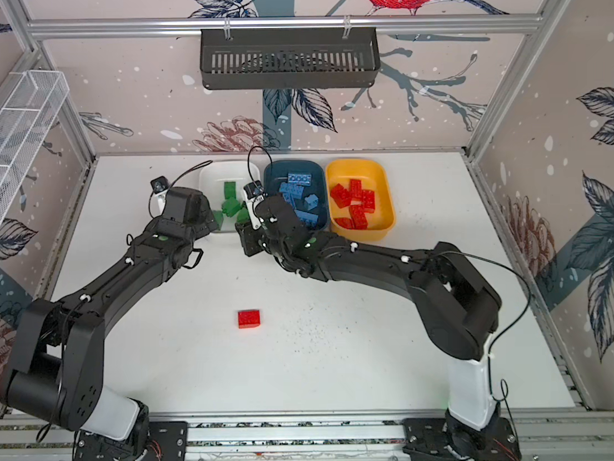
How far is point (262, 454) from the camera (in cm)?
73.7
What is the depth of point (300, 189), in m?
1.120
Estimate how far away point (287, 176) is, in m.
1.139
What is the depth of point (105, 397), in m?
0.549
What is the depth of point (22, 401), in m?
0.441
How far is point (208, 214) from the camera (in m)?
0.847
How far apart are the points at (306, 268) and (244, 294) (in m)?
0.309
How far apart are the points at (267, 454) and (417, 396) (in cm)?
32.0
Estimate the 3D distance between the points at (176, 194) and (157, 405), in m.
0.444
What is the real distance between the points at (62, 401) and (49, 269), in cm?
69.7
